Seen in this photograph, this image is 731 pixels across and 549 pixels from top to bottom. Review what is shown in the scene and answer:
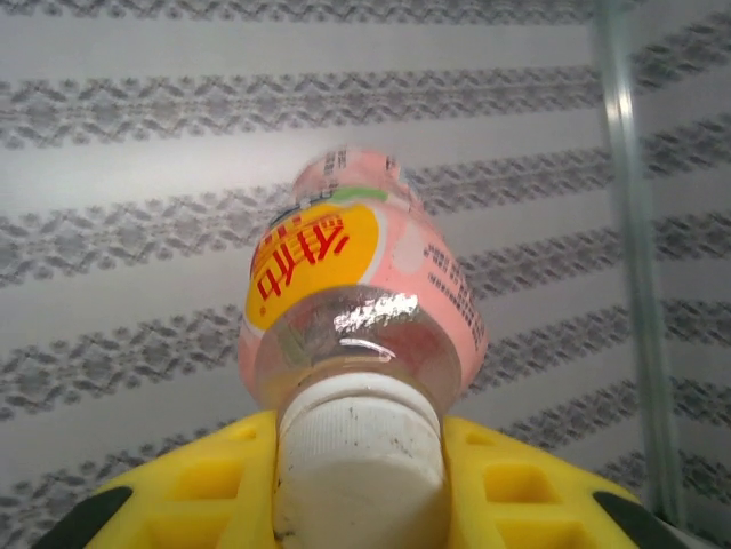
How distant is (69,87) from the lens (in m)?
0.470

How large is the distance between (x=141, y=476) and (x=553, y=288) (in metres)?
0.733

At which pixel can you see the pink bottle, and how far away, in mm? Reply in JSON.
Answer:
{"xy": [361, 308], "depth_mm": 93}

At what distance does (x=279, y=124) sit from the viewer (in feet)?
1.822

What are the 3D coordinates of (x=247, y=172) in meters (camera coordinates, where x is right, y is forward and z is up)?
(-0.133, 0.541, 0.128)

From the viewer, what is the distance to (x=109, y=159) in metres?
0.485

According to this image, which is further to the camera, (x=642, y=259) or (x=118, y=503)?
(x=642, y=259)

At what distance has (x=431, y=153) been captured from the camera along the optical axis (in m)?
0.634

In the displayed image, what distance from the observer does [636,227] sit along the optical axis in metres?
0.747

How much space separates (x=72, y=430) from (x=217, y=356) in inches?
6.51

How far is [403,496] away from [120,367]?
50.4 centimetres

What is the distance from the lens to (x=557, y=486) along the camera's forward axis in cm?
7.0

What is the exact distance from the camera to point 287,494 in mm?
71

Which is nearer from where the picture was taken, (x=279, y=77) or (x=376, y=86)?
(x=279, y=77)

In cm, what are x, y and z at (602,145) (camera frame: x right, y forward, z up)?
(40.9, 74.5, 22.1)

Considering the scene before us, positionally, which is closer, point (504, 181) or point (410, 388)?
point (410, 388)

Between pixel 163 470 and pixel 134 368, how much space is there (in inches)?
18.91

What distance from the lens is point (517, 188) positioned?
688mm
